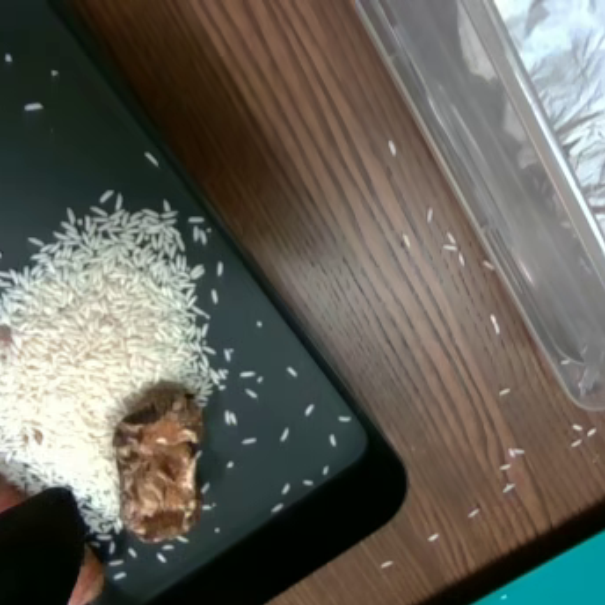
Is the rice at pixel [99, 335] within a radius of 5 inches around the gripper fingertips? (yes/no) No
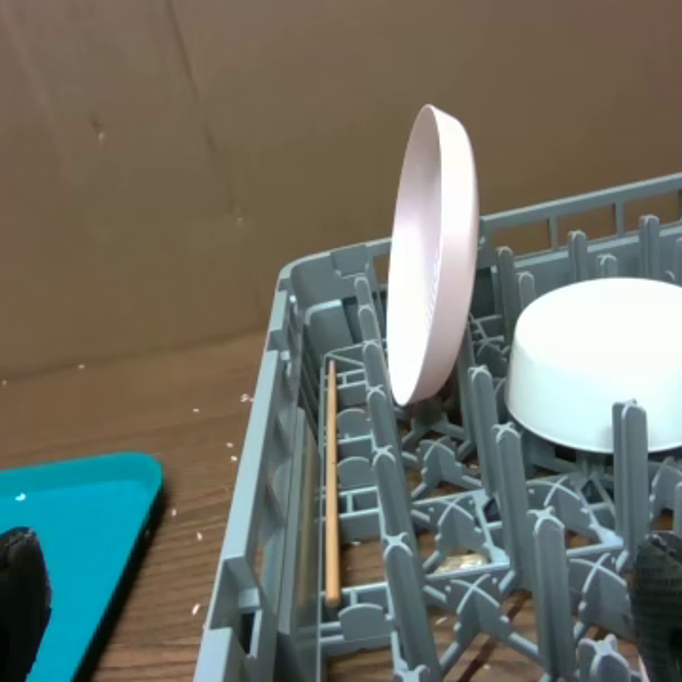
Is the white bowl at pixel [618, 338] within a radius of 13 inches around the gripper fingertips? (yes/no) Yes
